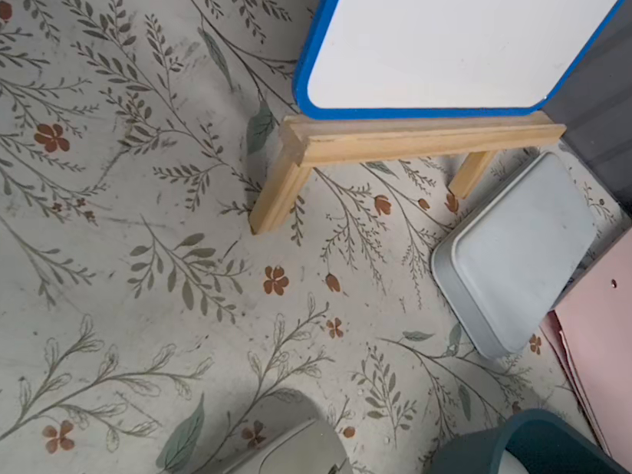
point [402, 361] further from lens than point [609, 236]
[A] No [B] Yes
A
Between point [392, 373] and point [111, 136], which is further from where the shot was taken?
[A] point [392, 373] [B] point [111, 136]
A
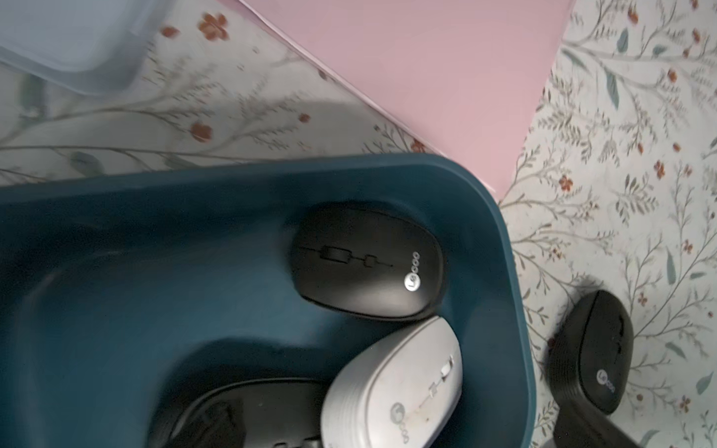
point [78, 102] further from lens than point [518, 443]
[A] No [B] Yes
B
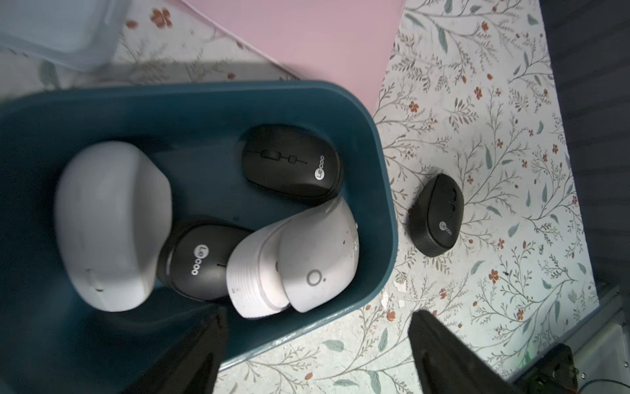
point [301, 349] further from lens than point [70, 186]
[A] Yes [B] No
A
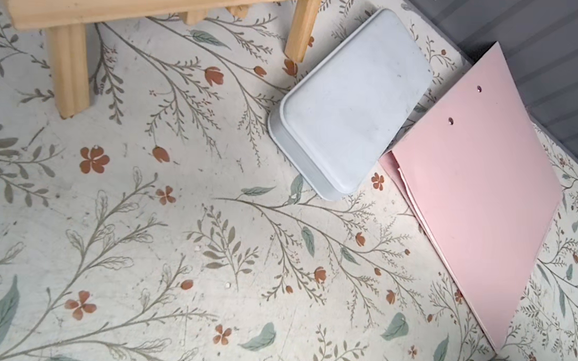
point [61, 7] further from lens than point [146, 81]
[A] Yes [B] No
B
